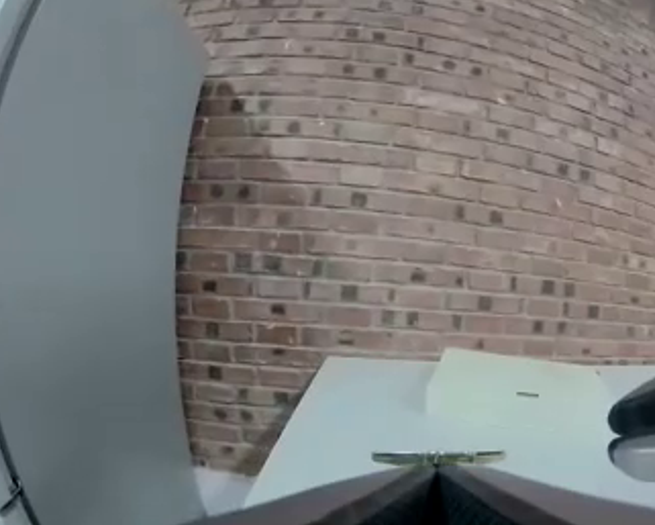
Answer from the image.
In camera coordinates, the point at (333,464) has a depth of 32.5cm.
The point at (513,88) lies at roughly 73.1cm from the camera.
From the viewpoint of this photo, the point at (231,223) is 83.2cm away.
